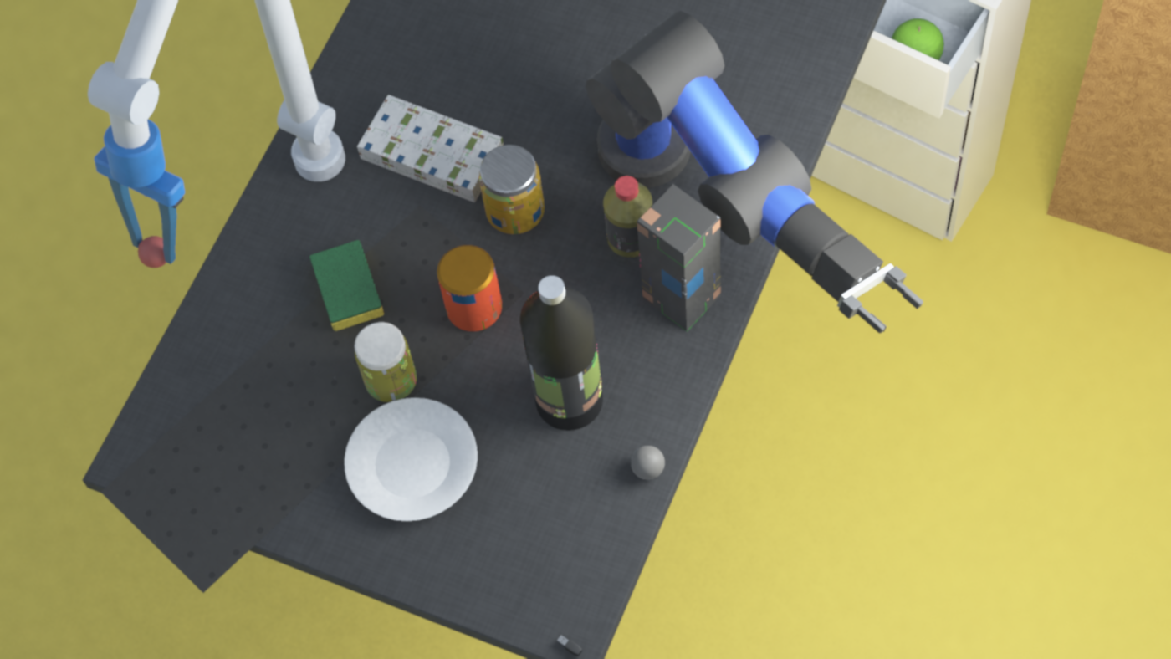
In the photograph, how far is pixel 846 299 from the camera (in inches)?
101.22

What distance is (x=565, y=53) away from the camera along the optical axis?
2.992 m

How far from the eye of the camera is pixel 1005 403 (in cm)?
362.2

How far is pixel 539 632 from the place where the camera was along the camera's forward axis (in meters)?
2.607

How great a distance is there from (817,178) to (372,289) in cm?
126.3

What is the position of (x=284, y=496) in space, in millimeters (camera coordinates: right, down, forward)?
(-384, 213, 2709)

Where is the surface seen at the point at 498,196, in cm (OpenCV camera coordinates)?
(-11.4, -17.5, 278.0)

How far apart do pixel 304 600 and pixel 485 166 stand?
1.061 metres

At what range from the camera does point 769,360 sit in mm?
3686

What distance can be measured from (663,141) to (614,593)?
62.5 centimetres

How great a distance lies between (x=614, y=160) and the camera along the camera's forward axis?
286.5 cm

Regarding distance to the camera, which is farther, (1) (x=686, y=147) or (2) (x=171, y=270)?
(2) (x=171, y=270)

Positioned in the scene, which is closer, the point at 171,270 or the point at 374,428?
the point at 374,428

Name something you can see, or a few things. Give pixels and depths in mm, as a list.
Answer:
- plate [411,459]: 2718 mm
- box [427,147]: 2895 mm

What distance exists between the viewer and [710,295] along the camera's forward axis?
276.8 centimetres

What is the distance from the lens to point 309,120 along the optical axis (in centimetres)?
280.7

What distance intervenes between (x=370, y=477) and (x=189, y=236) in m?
1.298

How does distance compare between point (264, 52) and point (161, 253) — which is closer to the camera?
point (161, 253)
